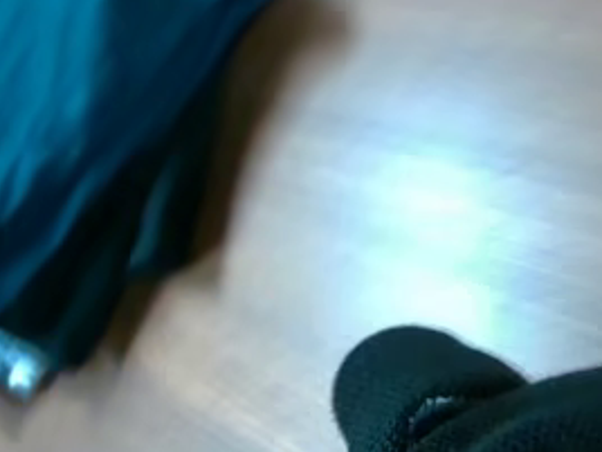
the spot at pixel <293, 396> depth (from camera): 31 centimeters
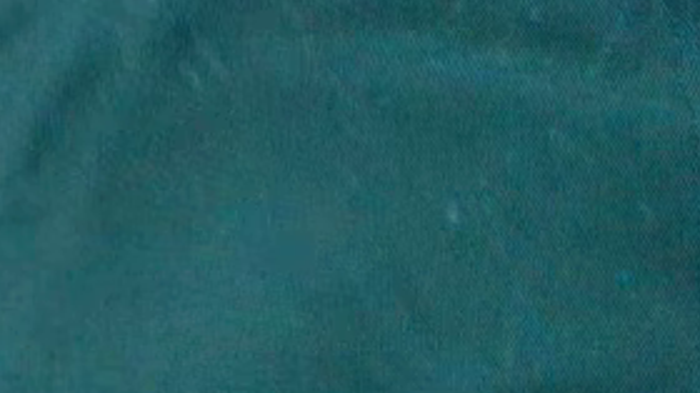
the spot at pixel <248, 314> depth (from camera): 22 centimeters
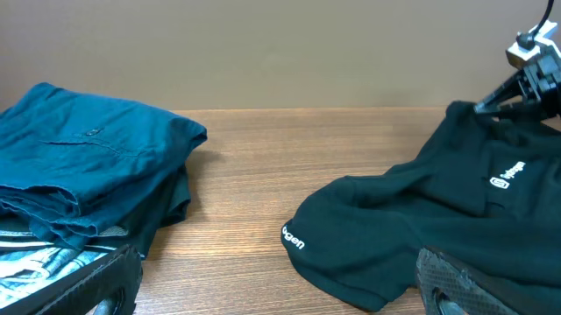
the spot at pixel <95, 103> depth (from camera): 39 centimeters
